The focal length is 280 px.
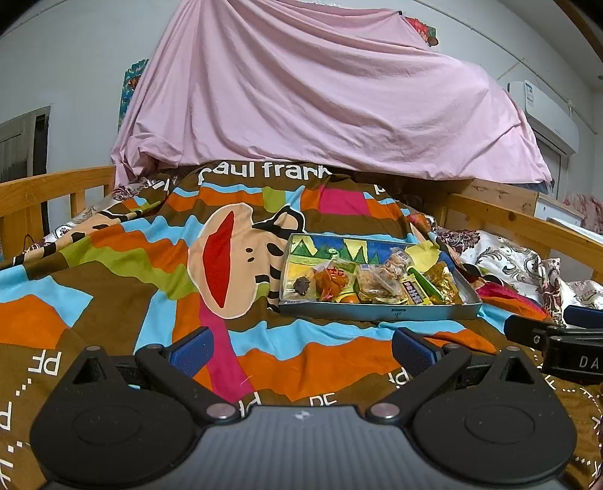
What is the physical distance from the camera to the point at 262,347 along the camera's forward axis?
0.314m

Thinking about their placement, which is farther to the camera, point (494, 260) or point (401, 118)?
point (401, 118)

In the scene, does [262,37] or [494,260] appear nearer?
[494,260]

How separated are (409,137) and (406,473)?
34.70 inches

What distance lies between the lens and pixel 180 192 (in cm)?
63.1

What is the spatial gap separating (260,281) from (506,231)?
24.94 inches

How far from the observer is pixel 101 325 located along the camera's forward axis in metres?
0.237

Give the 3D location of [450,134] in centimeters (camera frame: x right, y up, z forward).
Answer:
(47.2, 40.9, 74.1)

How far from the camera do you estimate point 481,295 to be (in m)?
0.459

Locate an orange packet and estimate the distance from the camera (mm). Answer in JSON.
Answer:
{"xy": [334, 280], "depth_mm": 469}

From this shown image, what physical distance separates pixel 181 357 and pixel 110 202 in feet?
2.099

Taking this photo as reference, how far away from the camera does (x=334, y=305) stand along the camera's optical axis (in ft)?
1.323

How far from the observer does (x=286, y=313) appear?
0.409m

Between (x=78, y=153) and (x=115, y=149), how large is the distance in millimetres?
450

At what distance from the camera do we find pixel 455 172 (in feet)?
2.484

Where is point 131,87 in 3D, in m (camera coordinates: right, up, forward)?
(-0.732, 0.740, 0.846)

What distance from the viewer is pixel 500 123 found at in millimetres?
703

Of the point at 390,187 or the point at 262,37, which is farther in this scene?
the point at 390,187

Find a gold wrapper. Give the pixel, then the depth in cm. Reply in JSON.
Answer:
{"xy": [443, 281], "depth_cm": 45.5}

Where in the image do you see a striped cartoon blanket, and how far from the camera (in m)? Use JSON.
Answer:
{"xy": [124, 271], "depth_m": 0.332}
